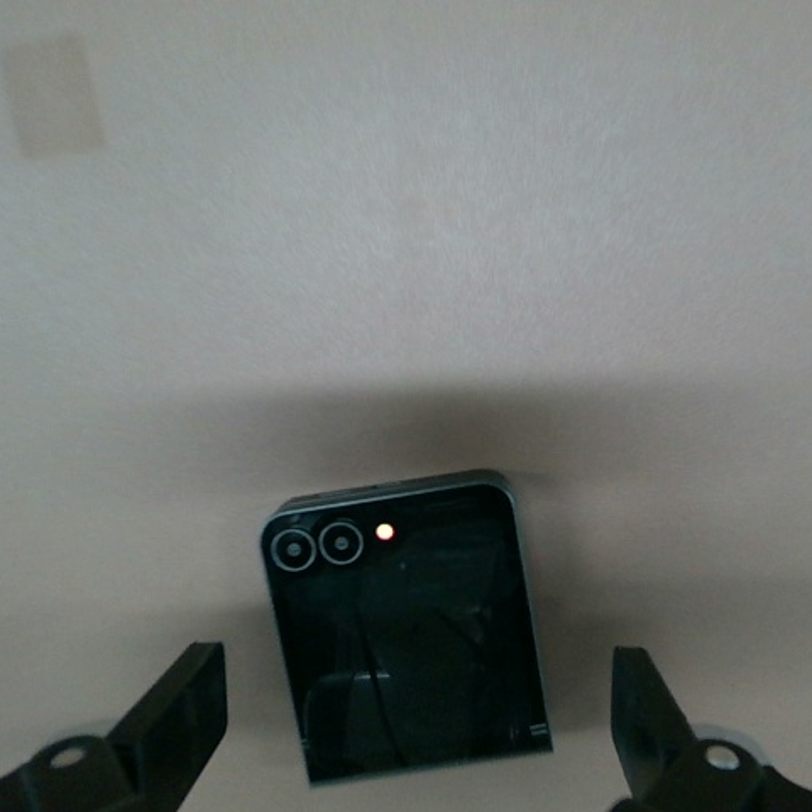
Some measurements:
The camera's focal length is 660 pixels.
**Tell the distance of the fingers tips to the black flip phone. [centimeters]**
2.0 cm

